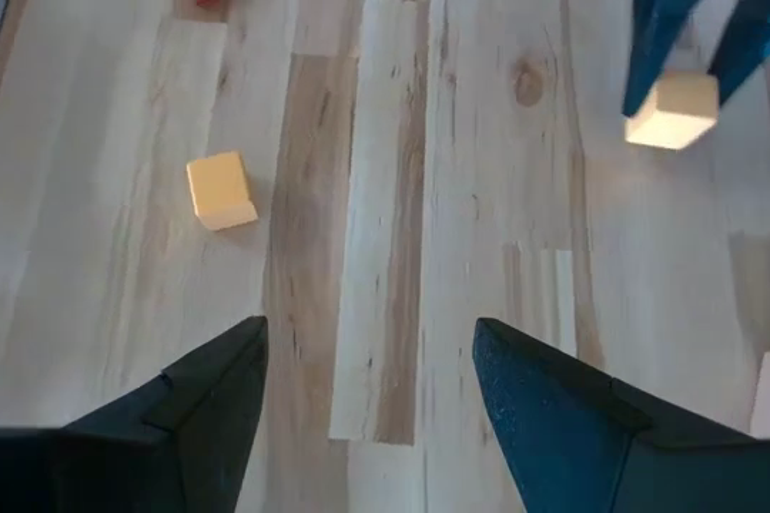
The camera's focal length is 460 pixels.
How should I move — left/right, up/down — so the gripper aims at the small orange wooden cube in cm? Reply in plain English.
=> Shift it 6.9 centimetres to the left and 0.8 centimetres up.
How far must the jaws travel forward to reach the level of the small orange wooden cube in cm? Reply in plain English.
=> Approx. 13.8 centimetres.
